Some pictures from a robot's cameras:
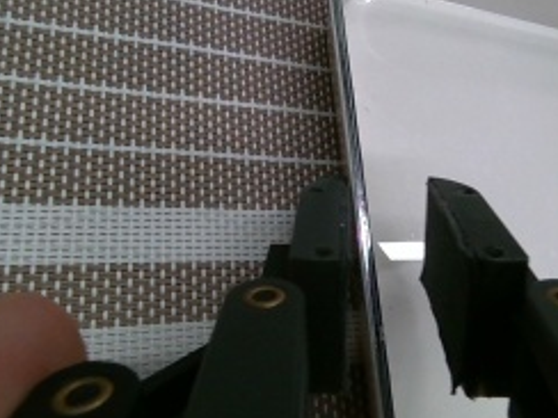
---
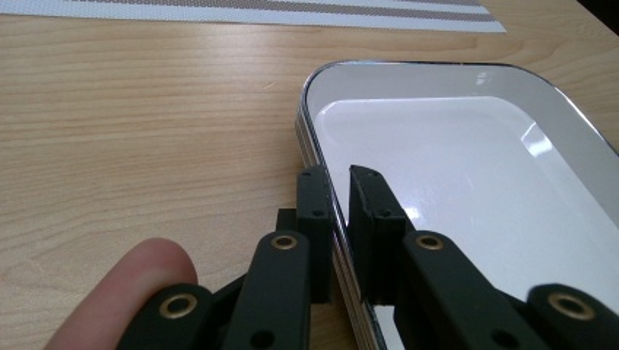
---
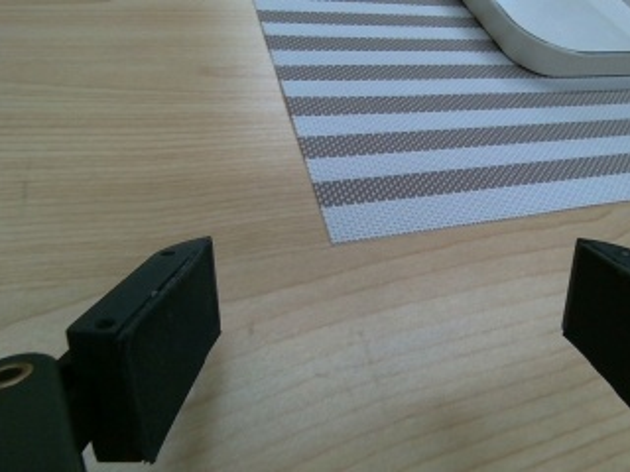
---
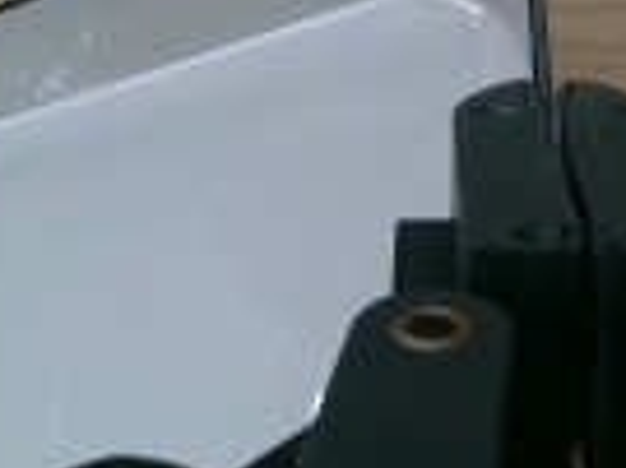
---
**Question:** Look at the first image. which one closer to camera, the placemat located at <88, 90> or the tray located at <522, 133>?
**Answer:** The placemat.

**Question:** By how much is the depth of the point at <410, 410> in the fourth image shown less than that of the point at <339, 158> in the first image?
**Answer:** 5.7 cm.

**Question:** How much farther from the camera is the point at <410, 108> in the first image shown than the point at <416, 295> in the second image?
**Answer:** 6.1 cm.

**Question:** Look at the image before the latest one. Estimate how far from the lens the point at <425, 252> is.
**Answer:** 14.1 cm.

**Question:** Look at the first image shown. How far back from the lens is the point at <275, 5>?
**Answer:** 12.7 cm.

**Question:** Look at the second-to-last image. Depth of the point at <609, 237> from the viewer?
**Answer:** 15.5 cm.

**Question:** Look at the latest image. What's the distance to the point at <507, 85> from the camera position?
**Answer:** 10.7 cm.

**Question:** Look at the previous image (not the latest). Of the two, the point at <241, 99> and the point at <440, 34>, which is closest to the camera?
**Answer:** The point at <241, 99>.

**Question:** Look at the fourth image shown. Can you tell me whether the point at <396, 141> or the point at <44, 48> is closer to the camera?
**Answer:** The point at <396, 141>.

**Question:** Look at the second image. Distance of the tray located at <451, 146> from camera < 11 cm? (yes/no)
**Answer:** No.

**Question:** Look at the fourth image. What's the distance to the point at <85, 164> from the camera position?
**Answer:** 19.0 cm.

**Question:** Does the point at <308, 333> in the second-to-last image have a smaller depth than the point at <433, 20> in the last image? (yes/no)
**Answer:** Yes.

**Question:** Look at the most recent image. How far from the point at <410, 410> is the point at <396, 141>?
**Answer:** 10.0 cm.

